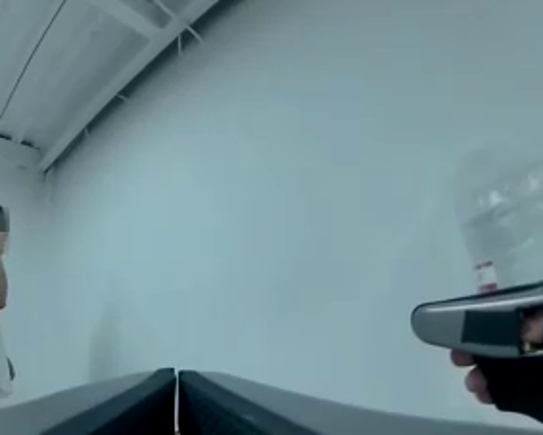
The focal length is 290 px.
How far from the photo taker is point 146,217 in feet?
4.918

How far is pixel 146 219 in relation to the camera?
1495 millimetres

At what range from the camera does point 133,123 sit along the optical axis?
1.793m

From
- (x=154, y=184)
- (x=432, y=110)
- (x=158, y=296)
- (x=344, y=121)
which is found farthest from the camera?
(x=154, y=184)

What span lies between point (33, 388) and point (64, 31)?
9.679ft

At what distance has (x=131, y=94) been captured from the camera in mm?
1907

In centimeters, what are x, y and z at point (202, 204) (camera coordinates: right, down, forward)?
(-31.6, -6.4, 132.2)

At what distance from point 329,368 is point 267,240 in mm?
498

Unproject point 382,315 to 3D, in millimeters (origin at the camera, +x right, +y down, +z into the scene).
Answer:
(341, 284, 867)

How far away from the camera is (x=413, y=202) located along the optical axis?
0.900 metres

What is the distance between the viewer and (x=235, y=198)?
1237 mm

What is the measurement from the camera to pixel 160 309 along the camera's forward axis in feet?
4.273

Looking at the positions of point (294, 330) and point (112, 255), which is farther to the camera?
point (112, 255)

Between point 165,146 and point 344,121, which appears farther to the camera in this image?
point 165,146

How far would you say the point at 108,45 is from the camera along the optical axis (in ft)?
5.341

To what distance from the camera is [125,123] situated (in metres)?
1.854

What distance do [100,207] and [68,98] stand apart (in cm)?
107.6

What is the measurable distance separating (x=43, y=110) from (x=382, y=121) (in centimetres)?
258.2

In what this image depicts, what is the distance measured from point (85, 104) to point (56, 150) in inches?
25.92

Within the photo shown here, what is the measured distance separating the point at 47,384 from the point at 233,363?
6.450 feet

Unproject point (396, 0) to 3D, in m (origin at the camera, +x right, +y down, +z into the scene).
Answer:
(0.545, -0.839, 1.033)

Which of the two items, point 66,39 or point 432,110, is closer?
point 432,110

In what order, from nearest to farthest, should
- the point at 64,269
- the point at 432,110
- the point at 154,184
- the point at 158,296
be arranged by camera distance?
the point at 432,110 < the point at 158,296 < the point at 154,184 < the point at 64,269
